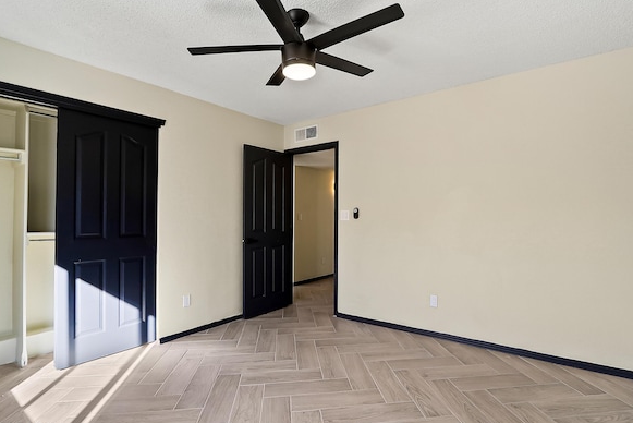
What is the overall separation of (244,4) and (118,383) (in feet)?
9.08

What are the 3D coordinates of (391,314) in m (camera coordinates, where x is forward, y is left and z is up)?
(3.60, -0.84, -1.15)

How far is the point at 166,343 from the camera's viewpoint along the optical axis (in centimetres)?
323

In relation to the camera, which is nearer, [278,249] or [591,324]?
[591,324]

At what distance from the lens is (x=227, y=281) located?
3881mm

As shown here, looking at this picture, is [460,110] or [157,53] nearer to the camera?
[157,53]

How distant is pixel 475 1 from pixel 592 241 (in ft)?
6.60

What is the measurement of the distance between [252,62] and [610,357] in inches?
145

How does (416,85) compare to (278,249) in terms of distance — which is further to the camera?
(278,249)

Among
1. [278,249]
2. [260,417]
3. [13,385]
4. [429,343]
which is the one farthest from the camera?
[278,249]

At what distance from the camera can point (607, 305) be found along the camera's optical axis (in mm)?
2438

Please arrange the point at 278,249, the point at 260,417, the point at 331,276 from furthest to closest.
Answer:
1. the point at 331,276
2. the point at 278,249
3. the point at 260,417

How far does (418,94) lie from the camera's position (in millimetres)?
3424

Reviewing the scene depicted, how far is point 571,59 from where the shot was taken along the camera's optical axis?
2593mm

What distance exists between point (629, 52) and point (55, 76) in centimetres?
444

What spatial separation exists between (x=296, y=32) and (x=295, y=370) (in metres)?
2.39

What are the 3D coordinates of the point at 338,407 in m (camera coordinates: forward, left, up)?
(2.09, -0.14, -1.27)

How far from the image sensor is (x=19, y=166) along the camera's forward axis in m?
2.85

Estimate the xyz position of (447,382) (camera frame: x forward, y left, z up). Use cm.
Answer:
(239, -98, -128)

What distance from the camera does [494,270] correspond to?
295 centimetres

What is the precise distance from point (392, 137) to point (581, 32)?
1768 mm

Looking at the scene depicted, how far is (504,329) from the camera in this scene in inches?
114

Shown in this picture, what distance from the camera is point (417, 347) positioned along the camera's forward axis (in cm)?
305
